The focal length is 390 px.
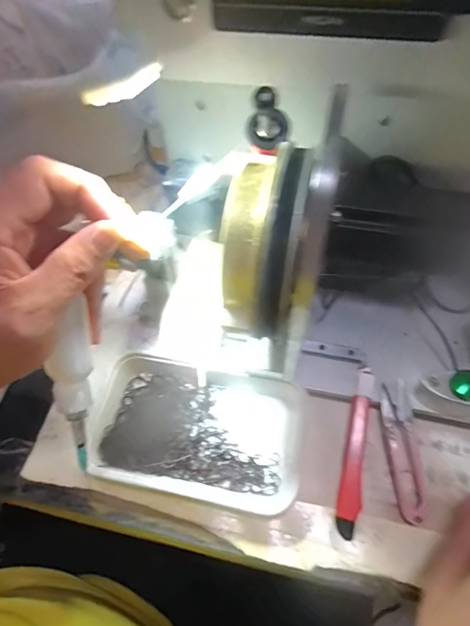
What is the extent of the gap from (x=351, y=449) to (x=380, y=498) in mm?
42

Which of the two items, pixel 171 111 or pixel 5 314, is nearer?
pixel 5 314

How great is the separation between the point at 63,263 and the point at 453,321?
0.338 metres

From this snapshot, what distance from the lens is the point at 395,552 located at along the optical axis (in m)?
0.277

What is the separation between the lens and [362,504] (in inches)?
11.76

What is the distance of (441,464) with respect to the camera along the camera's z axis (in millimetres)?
310

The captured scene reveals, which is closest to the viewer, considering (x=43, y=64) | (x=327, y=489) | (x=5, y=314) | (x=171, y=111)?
(x=5, y=314)

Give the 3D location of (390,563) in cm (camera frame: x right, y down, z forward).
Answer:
(11.1, 17.8, 27.4)

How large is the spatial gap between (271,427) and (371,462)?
8.5 centimetres

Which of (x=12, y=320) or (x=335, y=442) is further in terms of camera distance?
(x=335, y=442)

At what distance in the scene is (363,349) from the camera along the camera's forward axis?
350 millimetres

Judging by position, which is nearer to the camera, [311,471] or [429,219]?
[311,471]

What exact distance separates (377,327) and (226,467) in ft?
0.612

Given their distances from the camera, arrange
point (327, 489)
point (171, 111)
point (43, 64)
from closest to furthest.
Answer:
point (327, 489) → point (171, 111) → point (43, 64)

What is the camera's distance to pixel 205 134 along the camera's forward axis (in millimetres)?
389

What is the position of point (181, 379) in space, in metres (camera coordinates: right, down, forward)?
(-0.050, 0.061, 0.356)

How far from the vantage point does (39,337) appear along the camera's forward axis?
0.198 meters

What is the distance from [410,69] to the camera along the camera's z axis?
9.58 inches

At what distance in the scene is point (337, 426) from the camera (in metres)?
0.323

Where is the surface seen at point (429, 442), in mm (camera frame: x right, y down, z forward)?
(162, 108, 321)

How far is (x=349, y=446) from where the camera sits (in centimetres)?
30.7

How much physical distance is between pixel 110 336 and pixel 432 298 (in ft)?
1.041

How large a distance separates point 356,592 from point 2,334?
0.286 meters
